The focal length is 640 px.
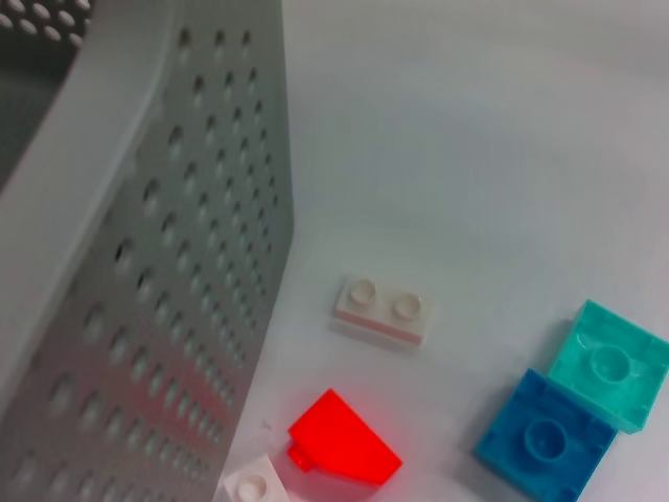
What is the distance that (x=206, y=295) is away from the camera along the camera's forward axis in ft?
0.448

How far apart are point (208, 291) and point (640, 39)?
0.768 ft

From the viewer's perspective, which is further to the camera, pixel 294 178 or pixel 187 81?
pixel 294 178

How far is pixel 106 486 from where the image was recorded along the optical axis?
10.7cm

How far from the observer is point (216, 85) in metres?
0.112

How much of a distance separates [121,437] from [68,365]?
0.096ft

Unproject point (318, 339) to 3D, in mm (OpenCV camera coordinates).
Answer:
(-3, 30, 223)

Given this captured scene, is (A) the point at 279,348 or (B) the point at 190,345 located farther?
(A) the point at 279,348

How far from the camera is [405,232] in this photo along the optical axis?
24.0 centimetres

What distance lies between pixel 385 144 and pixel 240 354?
0.381 ft

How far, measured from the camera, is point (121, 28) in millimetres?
74

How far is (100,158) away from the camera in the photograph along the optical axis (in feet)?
0.225

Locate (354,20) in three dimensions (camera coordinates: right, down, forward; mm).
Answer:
(12, -104, 284)

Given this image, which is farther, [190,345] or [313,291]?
[313,291]

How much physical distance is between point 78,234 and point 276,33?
9.2 centimetres

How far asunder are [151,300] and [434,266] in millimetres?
145

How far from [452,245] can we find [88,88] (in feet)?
0.596

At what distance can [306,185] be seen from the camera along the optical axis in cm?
24.9

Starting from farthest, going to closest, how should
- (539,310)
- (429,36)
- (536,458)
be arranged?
1. (429,36)
2. (539,310)
3. (536,458)

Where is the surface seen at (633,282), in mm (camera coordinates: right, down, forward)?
(110, 10, 230)

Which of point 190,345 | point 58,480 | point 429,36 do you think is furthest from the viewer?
point 429,36

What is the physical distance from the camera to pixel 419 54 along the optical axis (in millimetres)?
275

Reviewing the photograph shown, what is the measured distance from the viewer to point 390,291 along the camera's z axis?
22.0cm
